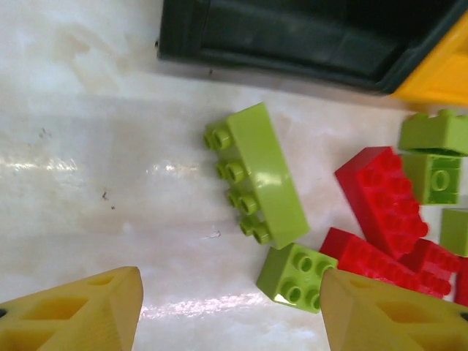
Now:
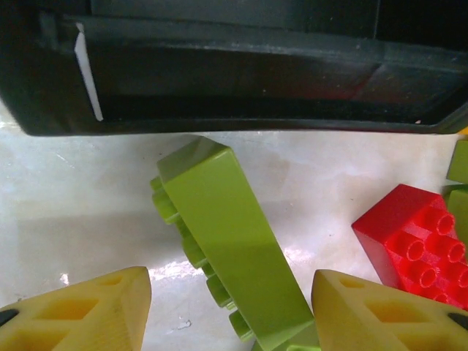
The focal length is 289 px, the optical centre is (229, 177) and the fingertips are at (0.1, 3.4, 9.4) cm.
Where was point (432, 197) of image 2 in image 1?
[386, 148]
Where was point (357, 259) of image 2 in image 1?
[339, 201]
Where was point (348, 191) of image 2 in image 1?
[330, 147]
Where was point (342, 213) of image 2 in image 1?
[327, 163]
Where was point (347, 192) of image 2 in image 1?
[329, 148]
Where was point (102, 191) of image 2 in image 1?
[169, 120]
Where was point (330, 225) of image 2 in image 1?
[319, 171]
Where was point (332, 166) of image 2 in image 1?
[319, 126]
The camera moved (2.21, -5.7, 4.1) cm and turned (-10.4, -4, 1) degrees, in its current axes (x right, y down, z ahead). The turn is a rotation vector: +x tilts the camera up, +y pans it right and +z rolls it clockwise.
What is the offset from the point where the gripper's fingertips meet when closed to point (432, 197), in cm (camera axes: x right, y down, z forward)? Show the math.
Match in image 1: (386, 148)
Lens distortion: small
Corrected for the turn = (386, 148) rotated by (10.4, 4, -1) degrees = (419, 88)
Parallax in y = 88 - 197 = -109 px
Pixels from centre = 88 - 177 = -89 px
Depth = (focal length * move down - pixels from centre * move ahead) / parallax = (289 * (-5.7) - (-89) * 4.1) / (-109) = (-1647.3 - (-364.9)) / (-109) = -1282.4 / (-109) = 11.8 cm
Right of the camera ≈ 8.5 cm
Down from the camera ≈ 0.8 cm
Offset = (right, down, depth) - fingertips = (8.5, 0.8, 11.8) - (0.1, 3.4, 9.4) = (8.4, -2.6, 2.4) cm
Is that point where the fingertips would close? no
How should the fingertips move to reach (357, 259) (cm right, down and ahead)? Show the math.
Match in image 1: (339, 201)
Lens distortion: small
Corrected for the turn = (339, 201) rotated by (10.4, 4, -1) degrees = (363, 146)
Parallax in y = 146 - 259 = -113 px
Pixels from centre = 146 - 177 = -31 px
Depth = (focal length * move down - pixels from centre * move ahead) / parallax = (289 * (-5.7) - (-31) * 4.1) / (-113) = (-1647.3 - (-127.1)) / (-113) = -1520.2 / (-113) = 13.5 cm
Right of the camera = (x - centre x) * depth / focal length = (357 - 229) * 13.5 / 289 = 6.0 cm
Down from the camera = (y - centre y) * depth / focal length = (259 - 177) * 13.5 / 289 = 3.8 cm
Offset = (right, down, depth) - fingertips = (6.0, 3.8, 13.5) - (0.1, 3.4, 9.4) = (5.9, 0.4, 4.1) cm
Is that point where the fingertips would close? no
